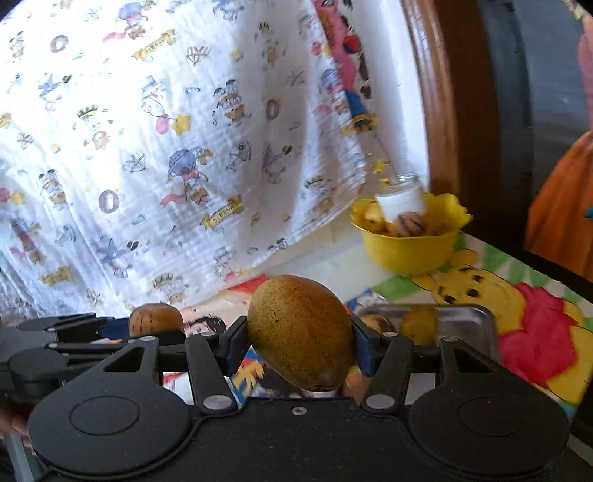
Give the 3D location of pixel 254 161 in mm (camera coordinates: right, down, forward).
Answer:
(-69, -145, 398)

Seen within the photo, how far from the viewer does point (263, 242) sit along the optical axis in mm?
484

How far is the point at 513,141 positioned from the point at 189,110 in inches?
27.45

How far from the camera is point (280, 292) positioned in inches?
4.84

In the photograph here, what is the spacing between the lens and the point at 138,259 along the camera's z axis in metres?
0.363

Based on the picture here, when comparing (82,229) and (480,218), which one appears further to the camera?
(480,218)

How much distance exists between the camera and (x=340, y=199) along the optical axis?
513 millimetres

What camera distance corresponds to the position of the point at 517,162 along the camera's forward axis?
1.632ft

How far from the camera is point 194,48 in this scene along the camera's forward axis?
28.6cm

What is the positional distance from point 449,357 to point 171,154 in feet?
1.255

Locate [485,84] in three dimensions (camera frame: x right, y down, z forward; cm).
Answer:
(42.5, -39.3, 43.2)

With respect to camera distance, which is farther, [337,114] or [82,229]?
[337,114]

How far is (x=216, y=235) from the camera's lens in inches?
16.13

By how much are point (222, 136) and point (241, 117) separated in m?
0.040

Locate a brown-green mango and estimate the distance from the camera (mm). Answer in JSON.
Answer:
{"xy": [301, 329], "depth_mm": 113}

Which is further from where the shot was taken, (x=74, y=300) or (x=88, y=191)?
(x=74, y=300)

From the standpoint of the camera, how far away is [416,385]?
10.70 inches

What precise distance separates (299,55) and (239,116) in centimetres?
16.6
